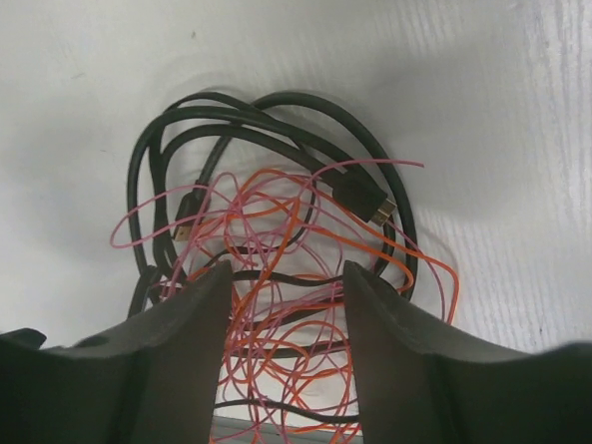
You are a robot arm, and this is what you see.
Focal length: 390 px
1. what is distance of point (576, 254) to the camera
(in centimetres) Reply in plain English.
Point (576, 254) sits 15.7 cm from the camera.
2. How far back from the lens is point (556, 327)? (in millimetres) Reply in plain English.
Point (556, 327) has a depth from the camera of 173 mm.
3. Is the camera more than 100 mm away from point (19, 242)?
Yes.
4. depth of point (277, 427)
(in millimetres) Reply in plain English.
Seen from the camera, point (277, 427) lies at a depth of 293 mm.
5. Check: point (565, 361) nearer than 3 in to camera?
Yes.
